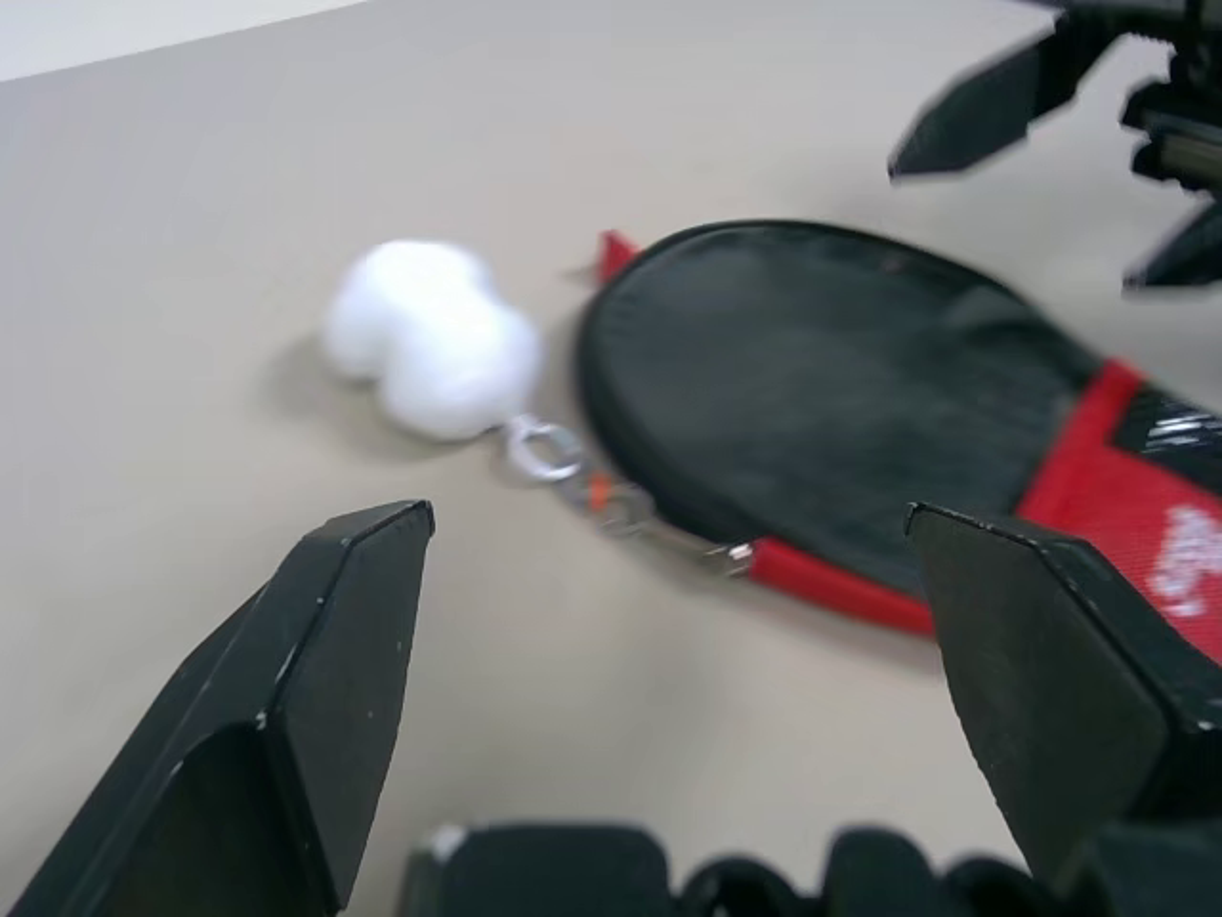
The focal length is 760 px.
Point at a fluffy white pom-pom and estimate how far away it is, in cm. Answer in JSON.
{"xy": [417, 323], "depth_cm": 21.0}
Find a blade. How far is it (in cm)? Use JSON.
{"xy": [982, 115], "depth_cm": 23.2}
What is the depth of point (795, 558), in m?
0.196
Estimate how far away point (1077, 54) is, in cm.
23.0
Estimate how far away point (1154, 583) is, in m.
0.200
